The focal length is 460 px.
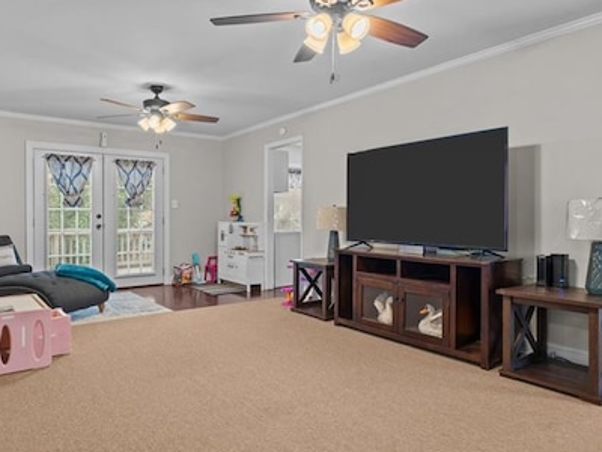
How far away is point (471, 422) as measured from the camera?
251 cm

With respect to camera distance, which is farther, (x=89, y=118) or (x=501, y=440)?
(x=89, y=118)

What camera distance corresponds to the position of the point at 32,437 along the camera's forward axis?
2.22m

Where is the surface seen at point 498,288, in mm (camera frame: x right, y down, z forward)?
(1432, 451, 3454)

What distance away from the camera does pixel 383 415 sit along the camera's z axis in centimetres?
257

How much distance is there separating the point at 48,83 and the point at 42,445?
12.4ft

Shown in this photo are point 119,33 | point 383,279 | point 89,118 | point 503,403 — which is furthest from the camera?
point 89,118

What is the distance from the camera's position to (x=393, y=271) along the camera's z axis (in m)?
4.28

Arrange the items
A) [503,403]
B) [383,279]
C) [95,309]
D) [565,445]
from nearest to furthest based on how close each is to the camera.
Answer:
[565,445] < [503,403] < [383,279] < [95,309]

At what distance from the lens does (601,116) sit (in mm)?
3295

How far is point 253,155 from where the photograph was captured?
7097 millimetres

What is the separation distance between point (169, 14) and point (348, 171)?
2.38 m

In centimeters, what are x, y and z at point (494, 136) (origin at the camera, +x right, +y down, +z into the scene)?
(143, -67, 351)

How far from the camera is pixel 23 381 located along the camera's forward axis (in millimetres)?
2934

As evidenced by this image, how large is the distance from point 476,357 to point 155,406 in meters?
2.24

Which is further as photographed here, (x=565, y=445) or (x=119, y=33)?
(x=119, y=33)

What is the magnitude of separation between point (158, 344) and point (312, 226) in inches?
102

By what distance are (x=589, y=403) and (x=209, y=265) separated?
557 cm

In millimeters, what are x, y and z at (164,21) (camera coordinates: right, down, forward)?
(-965, -1442, 3205)

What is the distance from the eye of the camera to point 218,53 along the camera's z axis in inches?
153

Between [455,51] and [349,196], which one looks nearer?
[455,51]

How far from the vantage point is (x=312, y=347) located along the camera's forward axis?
384 centimetres

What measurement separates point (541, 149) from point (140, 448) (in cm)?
338
